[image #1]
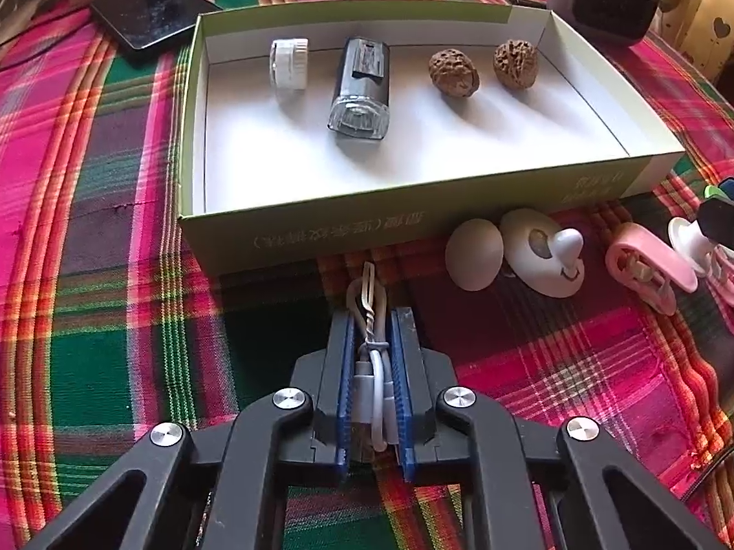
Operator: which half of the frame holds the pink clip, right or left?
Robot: Right.
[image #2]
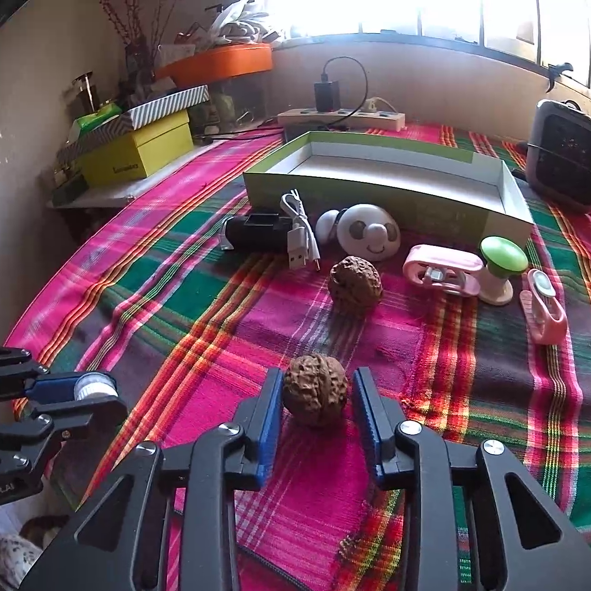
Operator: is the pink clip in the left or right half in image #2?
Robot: Right.
